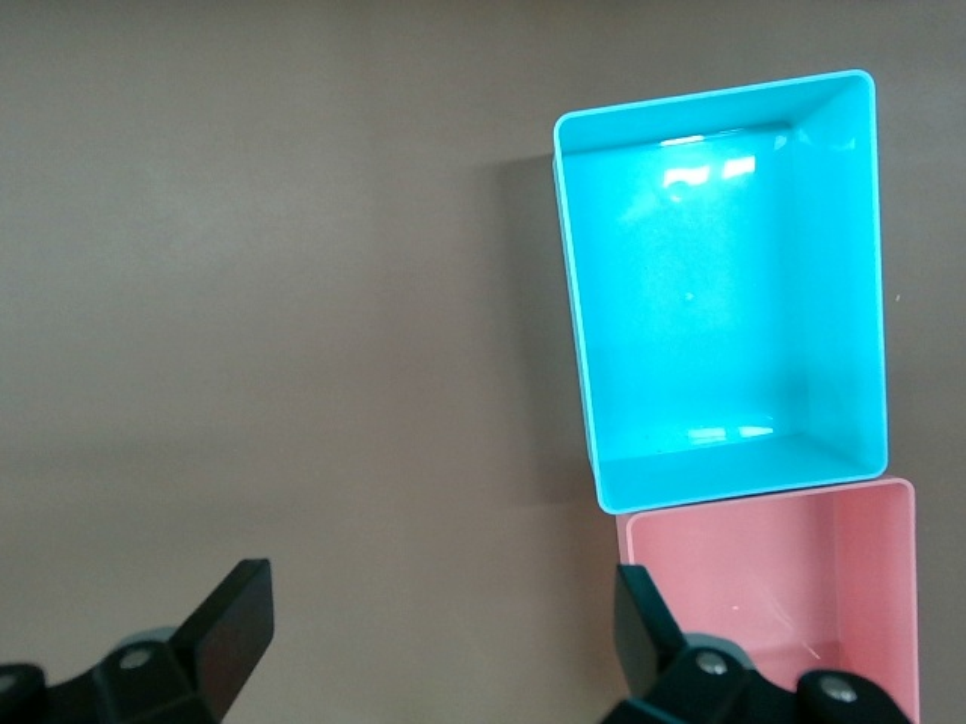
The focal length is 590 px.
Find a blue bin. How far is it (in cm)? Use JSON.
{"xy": [719, 211], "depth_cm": 54.3}
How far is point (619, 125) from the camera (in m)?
0.470
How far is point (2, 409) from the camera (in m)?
0.577
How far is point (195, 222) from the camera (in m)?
0.547
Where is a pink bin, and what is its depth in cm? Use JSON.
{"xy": [803, 573], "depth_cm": 59.6}
